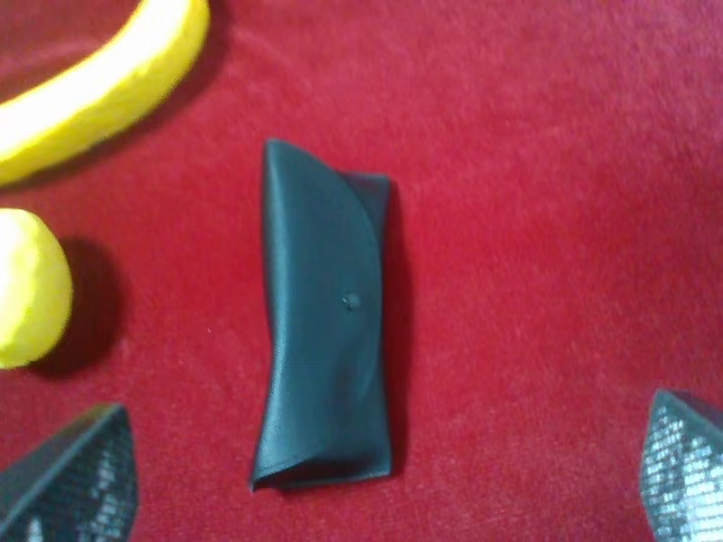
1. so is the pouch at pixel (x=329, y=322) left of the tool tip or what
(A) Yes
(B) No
A
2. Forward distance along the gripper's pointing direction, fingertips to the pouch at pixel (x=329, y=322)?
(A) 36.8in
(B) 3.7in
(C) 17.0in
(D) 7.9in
D
